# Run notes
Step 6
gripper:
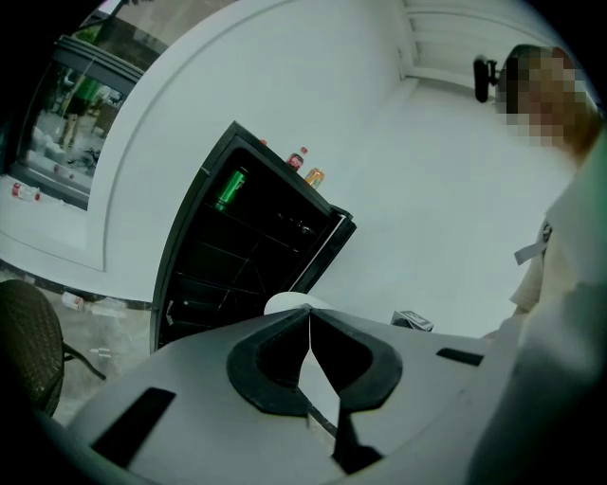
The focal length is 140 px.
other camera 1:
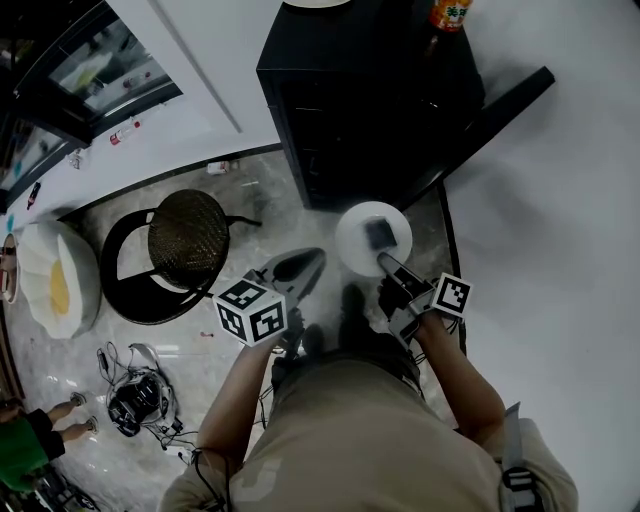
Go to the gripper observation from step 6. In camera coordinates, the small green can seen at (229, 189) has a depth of 35 cm.
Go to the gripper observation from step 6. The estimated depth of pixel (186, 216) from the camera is 22 cm.
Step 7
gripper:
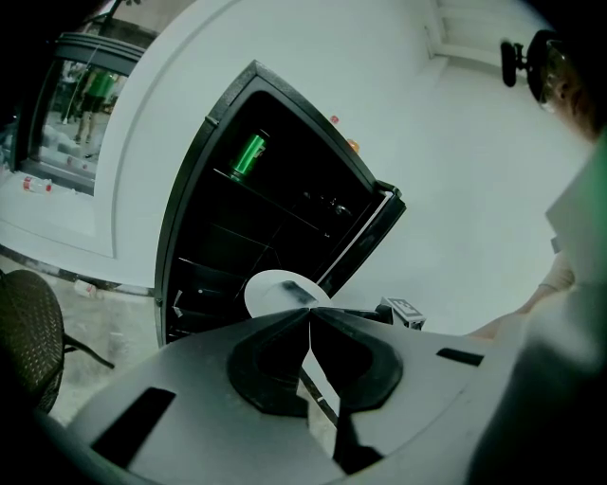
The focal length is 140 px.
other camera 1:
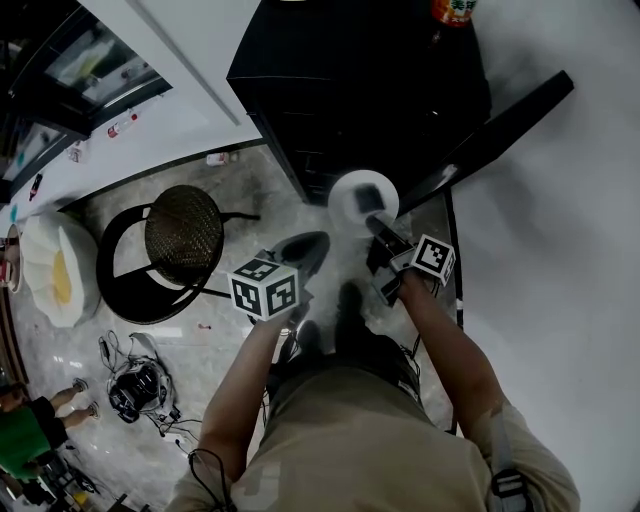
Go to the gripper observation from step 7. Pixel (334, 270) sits 34 cm from the camera.
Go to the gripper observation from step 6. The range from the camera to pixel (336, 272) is 72 cm.
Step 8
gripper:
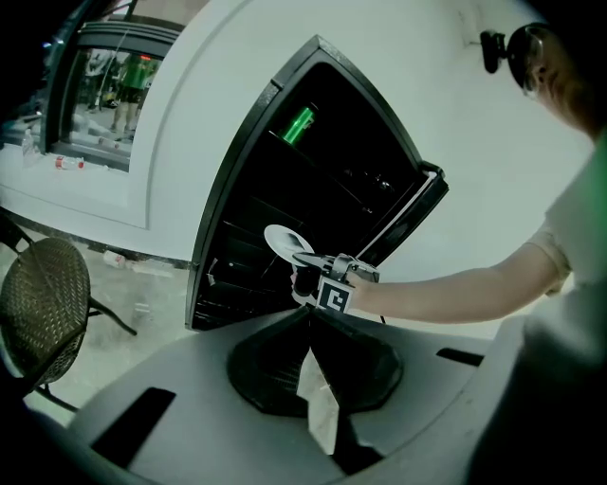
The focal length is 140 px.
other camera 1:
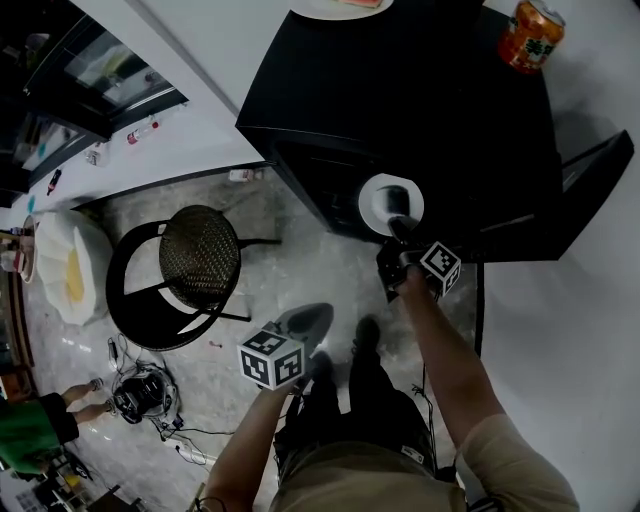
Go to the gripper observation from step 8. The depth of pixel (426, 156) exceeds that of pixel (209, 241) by 24 cm.
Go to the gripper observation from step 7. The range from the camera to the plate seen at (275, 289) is 21 cm.
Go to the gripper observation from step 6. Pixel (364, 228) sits 70 cm from the camera.
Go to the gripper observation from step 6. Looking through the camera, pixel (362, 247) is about 68 cm away.
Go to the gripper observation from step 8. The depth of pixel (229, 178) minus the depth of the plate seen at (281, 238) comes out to -16 cm.
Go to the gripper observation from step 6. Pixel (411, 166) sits 63 cm from the camera.
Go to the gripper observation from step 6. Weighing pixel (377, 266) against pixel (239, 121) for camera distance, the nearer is pixel (239, 121).
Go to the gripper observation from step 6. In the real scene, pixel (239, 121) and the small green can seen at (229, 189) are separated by 26 cm, point to point.
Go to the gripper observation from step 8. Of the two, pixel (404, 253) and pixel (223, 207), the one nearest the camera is pixel (223, 207).
